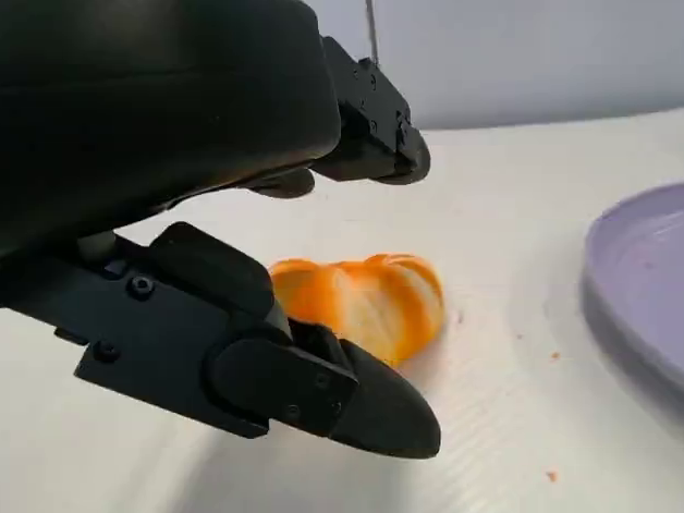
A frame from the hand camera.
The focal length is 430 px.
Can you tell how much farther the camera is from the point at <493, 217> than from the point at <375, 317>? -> About 12.5 cm.
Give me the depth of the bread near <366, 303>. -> About 19.5 cm.
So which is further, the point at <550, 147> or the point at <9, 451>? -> The point at <550, 147>.
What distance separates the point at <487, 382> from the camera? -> About 20.3 cm.
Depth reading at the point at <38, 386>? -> About 25.5 cm.
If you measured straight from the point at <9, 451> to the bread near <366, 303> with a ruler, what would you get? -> About 20.1 cm.
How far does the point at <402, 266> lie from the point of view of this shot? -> About 21.2 cm.
